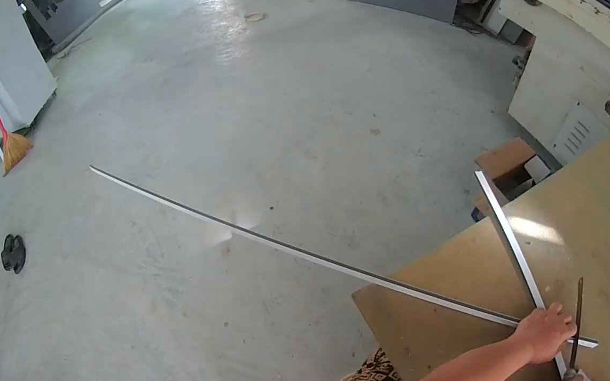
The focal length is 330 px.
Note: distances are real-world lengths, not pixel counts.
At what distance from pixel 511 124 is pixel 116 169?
7.546 feet

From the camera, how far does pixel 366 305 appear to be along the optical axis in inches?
19.55

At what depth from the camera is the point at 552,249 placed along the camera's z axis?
0.51 m

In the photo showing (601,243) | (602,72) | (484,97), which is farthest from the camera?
(484,97)

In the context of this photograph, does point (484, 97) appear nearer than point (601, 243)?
No

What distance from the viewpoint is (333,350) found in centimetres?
98.8

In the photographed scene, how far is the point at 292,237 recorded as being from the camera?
1.25m

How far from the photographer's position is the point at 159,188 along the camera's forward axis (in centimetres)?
144.9

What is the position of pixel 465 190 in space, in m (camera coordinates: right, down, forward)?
(0.705, -0.010, 1.333)

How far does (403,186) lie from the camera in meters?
1.38

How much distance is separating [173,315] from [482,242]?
1087 millimetres

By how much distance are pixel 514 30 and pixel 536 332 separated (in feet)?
9.34

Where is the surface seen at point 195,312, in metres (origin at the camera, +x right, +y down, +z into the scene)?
(-0.413, 0.441, 1.108)

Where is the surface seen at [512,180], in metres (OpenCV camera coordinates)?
(0.823, -0.055, 1.122)

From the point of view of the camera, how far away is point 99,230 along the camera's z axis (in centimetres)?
141.9

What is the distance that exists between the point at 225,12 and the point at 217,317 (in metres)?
3.10

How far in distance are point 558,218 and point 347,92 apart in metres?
1.42

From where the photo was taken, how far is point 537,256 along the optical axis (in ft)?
1.65

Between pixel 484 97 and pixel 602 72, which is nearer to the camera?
pixel 602 72

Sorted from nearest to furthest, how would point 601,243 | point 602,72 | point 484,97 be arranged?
point 601,243
point 602,72
point 484,97

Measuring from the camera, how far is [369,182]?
4.614 feet

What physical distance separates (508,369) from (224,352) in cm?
92.9
